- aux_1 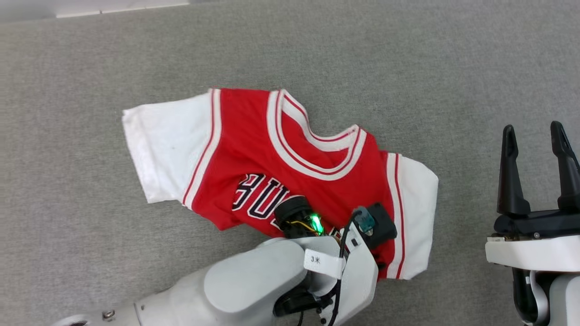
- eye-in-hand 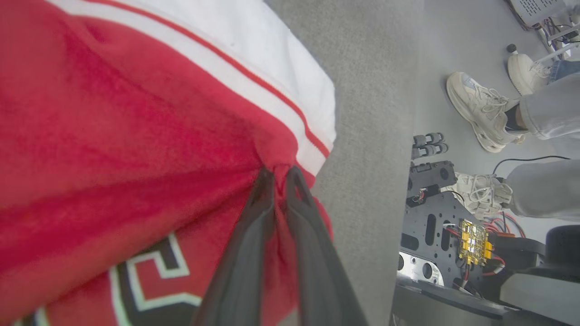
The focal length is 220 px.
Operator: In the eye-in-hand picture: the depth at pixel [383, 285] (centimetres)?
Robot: 14.1 cm
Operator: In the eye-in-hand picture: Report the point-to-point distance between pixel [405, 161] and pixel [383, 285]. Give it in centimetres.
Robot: 8.8 cm
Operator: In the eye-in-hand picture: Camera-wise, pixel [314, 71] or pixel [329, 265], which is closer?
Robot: pixel [329, 265]
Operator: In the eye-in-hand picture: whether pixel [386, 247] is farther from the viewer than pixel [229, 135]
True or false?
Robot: true
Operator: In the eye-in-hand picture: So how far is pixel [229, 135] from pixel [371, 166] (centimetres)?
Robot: 9.6 cm
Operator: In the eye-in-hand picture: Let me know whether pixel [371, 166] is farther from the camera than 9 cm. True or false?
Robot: true
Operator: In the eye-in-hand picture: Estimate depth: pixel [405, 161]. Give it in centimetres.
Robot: 16.6 cm
